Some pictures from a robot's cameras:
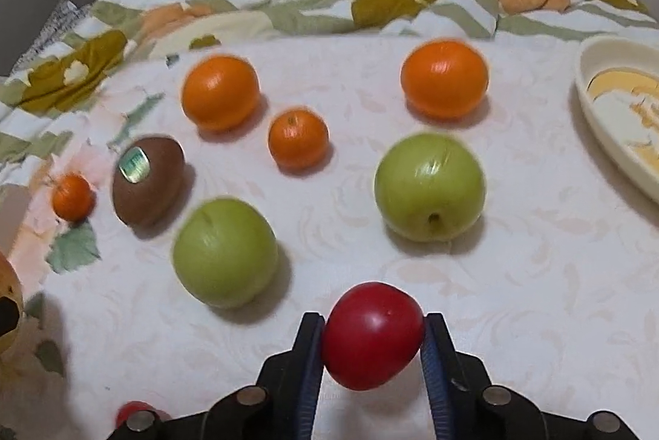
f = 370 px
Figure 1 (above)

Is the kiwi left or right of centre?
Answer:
Left
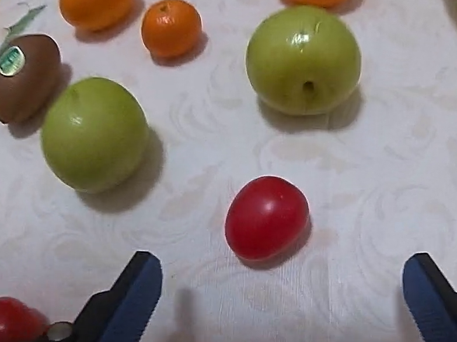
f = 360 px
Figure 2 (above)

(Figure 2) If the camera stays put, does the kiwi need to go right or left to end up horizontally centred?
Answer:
Right
